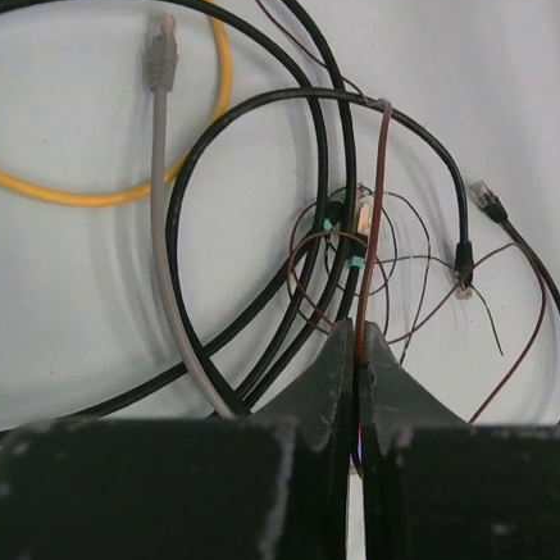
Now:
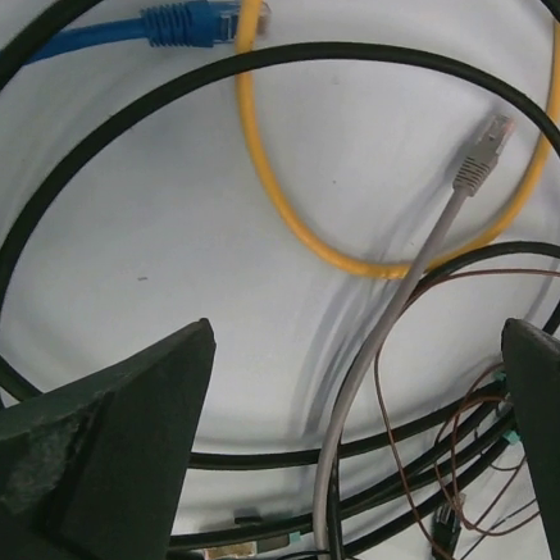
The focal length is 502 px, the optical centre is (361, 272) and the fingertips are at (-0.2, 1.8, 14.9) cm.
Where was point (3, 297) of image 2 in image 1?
out of view
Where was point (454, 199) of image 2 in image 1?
[156, 99]
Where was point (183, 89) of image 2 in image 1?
out of view
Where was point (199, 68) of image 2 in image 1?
out of view
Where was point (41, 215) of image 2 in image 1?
out of view
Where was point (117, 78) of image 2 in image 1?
out of view
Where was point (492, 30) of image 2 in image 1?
out of view
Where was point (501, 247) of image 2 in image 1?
[229, 115]
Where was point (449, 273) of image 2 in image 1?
[196, 160]
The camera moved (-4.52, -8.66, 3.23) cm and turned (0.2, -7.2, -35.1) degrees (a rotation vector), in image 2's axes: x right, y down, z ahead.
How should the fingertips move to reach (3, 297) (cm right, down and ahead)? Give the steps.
Same point in image 1: out of view, so can't triangulate
Depth by eye: about 16.1 cm
Right of the camera: about -11.7 cm
Down from the camera: about 0.8 cm
From the fingertips = (right, down, depth) - fingertips = (-11.7, 0.8, 16.1) - (-0.2, 1.8, 14.9) = (-11.5, -1.0, 1.2) cm
Between the fingers? no
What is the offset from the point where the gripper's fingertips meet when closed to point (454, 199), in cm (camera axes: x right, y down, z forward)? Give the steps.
Same point in image 1: (156, 99)
Lens distortion: small
Without the rotation = (156, 99) rotated by (-0.2, 7.2, 35.1) degrees = (353, 40)
Disparity in y = 40 - 199 = -159 px
Pixels from centre = 40 - 272 = -232 px
Depth = (focal length * move down - pixels from centre * move ahead) / disparity = (502 * (-8.66) - (-232) * 3.23) / (-159) = (-4347.32 - (-749.36)) / (-159) = -3597.96 / (-159) = 22.6 cm
Right of the camera = (x - centre x) * depth / focal length = (454 - 361) * 22.6 / 502 = 4.2 cm
Down from the camera = (y - centre y) * depth / focal length = (199 - 272) * 22.6 / 502 = -3.3 cm
From the fingertips = (right, down, depth) - fingertips = (4.2, -3.3, 22.6) - (-0.2, 1.8, 14.9) = (4.4, -5.1, 7.7) cm
Between the fingers? no
